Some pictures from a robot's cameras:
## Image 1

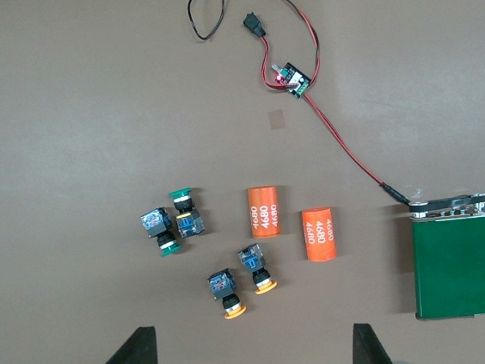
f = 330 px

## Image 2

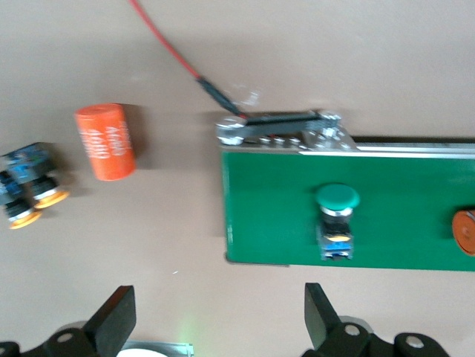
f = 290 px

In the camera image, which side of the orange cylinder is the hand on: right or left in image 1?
left
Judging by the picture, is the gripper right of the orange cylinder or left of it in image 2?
right
